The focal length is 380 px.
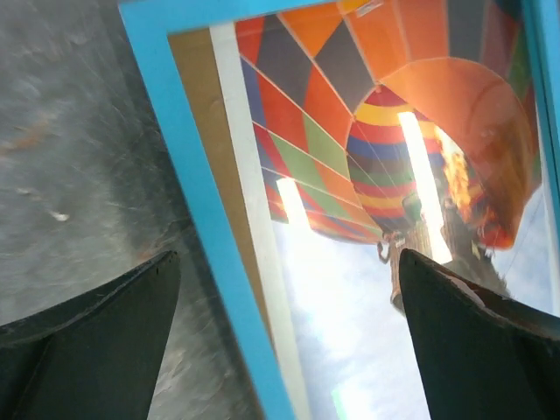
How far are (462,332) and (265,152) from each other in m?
0.197

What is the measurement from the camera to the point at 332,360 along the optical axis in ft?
0.988

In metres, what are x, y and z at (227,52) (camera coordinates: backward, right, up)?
(-0.253, -0.034, 0.105)

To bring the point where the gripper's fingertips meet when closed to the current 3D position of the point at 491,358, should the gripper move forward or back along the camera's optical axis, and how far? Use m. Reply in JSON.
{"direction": "back", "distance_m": 0.071}

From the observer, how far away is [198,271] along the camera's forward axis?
267 millimetres

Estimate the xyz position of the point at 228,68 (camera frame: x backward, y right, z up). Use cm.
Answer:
(-25.4, -3.4, 9.5)

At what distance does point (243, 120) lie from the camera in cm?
26.0

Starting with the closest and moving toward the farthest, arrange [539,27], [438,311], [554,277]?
[438,311]
[539,27]
[554,277]

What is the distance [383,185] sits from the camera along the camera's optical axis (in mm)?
298

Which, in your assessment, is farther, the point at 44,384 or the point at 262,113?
the point at 262,113

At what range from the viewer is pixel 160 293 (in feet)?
0.423

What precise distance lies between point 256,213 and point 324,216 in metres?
0.052

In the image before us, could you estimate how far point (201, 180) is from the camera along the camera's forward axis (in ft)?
0.779

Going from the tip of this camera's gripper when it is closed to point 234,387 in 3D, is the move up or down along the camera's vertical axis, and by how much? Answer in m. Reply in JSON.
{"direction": "down", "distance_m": 0.114}

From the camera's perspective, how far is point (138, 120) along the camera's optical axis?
0.809 ft

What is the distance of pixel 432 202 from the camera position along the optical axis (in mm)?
313

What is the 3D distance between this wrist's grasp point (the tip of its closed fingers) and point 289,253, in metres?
0.131

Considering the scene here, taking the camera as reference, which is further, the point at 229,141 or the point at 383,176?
the point at 383,176

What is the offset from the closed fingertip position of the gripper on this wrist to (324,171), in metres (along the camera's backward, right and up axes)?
(-0.132, 0.030, 0.047)

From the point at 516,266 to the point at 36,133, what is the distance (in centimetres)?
40.1

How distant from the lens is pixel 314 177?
0.280 meters

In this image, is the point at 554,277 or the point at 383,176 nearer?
the point at 383,176

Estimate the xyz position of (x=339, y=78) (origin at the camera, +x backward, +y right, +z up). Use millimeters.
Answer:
(-278, 44, 97)

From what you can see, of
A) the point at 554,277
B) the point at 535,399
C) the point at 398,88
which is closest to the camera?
the point at 535,399

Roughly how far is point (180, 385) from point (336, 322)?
0.124 meters

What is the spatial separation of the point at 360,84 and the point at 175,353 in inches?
9.36

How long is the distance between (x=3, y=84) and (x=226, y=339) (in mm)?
214
